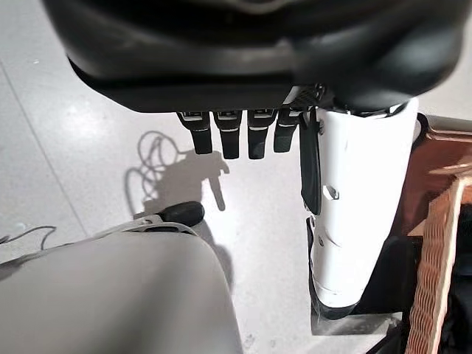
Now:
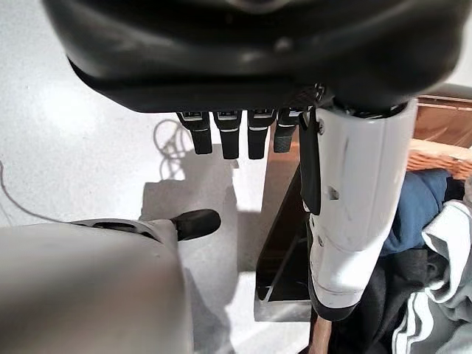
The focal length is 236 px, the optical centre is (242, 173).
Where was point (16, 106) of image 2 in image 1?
[99, 131]
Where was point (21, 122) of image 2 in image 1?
[103, 145]
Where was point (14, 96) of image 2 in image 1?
[96, 122]
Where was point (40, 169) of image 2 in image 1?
[121, 189]
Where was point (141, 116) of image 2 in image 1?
hidden
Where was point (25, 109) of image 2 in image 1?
[106, 134]
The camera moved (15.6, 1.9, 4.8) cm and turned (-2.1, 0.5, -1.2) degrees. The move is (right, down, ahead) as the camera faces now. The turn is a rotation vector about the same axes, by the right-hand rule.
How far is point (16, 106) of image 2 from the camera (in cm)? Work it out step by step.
In image 1: (99, 131)
Lens distortion: small
With the camera's turn undone = (99, 131) rotated by (2.1, -0.5, 1.2) degrees = (96, 119)
Disparity in x = 96 - 16 = 80 px
Pixels from centre = 96 - 242 = -146 px
Depth = (focal length * move right - pixels from centre * move ahead) / disparity = (236 * 15.6 - (-146) * 4.8) / 80 = (3681.6 - (-700.8)) / 80 = 4382.4 / 80 = 54.8 cm
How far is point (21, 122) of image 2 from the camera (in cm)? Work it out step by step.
In image 1: (103, 145)
Lens distortion: small
With the camera's turn undone = (103, 145) rotated by (2.1, -0.5, 1.2) degrees = (100, 133)
Disparity in x = 100 - 21 = 79 px
Pixels from centre = 100 - 242 = -142 px
Depth = (focal length * move right - pixels from centre * move ahead) / disparity = (236 * 15.6 - (-142) * 4.8) / 79 = (3681.6 - (-681.6)) / 79 = 4363.2 / 79 = 55.2 cm
